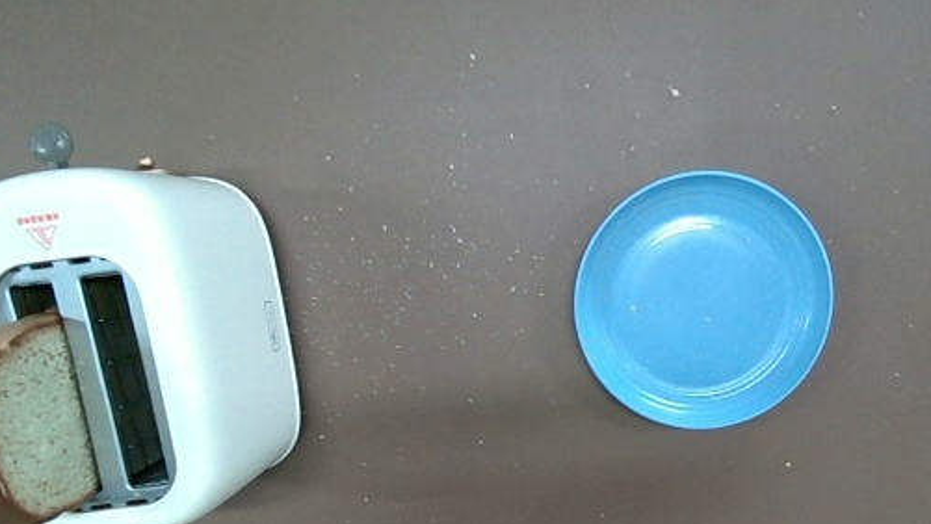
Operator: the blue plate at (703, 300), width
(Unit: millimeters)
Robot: Measured across, the blue plate at (703, 300) comes to 197 millimeters.
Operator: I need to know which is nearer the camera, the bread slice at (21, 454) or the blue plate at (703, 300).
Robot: Of the two, the bread slice at (21, 454) and the blue plate at (703, 300), the one nearest the camera is the bread slice.
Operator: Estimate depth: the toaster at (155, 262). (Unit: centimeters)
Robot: In camera coordinates, the toaster at (155, 262) has a depth of 40.9 centimeters.
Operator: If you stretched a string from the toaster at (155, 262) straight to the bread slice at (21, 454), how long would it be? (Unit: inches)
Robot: Between the toaster at (155, 262) and the bread slice at (21, 454), the distance is 4.8 inches.
